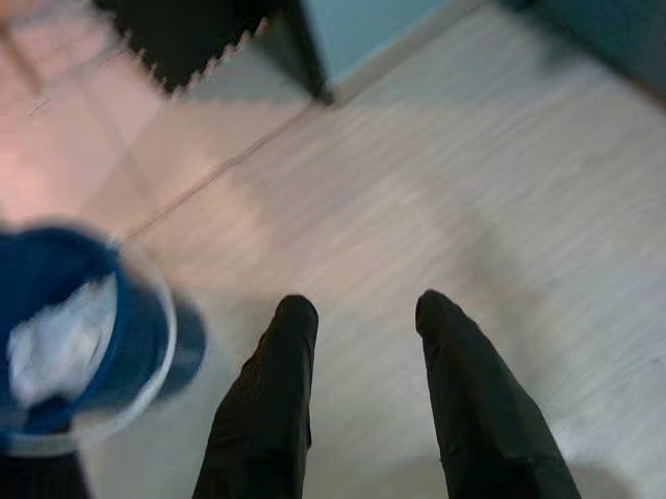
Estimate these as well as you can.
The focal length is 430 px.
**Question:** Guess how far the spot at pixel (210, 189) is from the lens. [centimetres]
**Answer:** The spot at pixel (210, 189) sits about 90 cm away.

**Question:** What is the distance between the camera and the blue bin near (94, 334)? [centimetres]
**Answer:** That's 70 cm.

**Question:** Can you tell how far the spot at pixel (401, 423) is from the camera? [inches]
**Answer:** Looks like 27 in.

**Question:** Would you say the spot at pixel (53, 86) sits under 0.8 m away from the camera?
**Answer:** no

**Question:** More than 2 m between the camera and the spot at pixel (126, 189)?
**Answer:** no

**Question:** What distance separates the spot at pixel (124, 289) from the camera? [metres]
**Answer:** It's about 0.54 m away.

